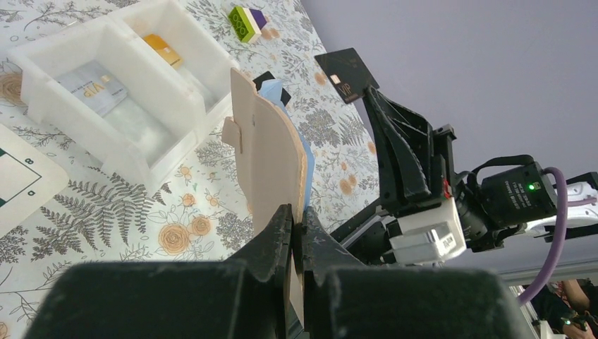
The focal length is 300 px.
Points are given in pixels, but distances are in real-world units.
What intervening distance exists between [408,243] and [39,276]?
1.130 feet

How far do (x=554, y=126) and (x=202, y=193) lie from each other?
2.407ft

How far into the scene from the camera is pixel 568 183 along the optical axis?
18.36 inches

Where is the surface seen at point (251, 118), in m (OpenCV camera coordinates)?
(-0.029, -0.032, 0.177)

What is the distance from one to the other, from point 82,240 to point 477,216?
0.429m

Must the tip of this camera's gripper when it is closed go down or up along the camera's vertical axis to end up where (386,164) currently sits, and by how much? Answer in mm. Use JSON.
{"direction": "up", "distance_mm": 27}

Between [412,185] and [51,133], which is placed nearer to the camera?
[412,185]

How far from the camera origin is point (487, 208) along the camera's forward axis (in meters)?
0.321

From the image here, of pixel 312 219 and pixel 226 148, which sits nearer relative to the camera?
pixel 312 219

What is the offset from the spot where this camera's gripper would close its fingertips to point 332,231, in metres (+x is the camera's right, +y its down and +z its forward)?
(0.066, 0.097, 0.452)

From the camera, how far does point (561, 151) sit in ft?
2.133

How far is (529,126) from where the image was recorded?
673 mm

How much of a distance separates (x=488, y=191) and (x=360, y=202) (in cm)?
39.7

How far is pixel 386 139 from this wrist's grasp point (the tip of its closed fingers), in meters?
0.186

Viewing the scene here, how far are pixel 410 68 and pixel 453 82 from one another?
0.114 metres

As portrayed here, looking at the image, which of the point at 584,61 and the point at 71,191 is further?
the point at 584,61

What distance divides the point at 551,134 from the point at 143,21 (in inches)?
31.95

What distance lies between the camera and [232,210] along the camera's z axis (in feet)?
1.513

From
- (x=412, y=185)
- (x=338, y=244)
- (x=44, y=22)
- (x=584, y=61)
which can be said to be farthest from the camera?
(x=584, y=61)

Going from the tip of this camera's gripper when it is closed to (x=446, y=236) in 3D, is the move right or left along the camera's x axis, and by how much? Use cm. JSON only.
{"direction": "right", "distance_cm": 12.7}

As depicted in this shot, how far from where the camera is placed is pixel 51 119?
32.9 cm

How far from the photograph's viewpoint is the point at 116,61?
0.381 m

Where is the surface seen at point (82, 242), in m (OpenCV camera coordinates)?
(-0.230, 0.074, 0.317)

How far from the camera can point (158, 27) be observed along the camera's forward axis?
0.465 meters

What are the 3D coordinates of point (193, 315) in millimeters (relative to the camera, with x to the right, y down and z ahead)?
(-11, 14, 30)

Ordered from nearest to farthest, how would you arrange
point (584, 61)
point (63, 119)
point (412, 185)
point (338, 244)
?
point (338, 244)
point (412, 185)
point (63, 119)
point (584, 61)

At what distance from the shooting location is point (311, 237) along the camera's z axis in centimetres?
9.9
